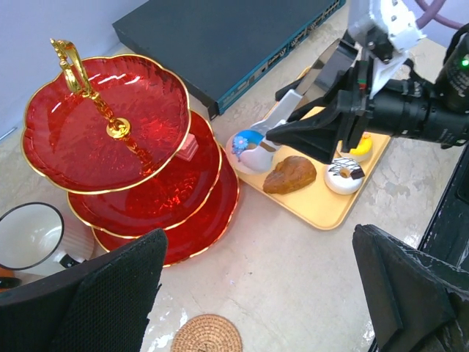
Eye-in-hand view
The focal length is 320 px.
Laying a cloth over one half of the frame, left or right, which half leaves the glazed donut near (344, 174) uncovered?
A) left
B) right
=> A
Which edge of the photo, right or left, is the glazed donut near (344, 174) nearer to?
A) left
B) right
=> B
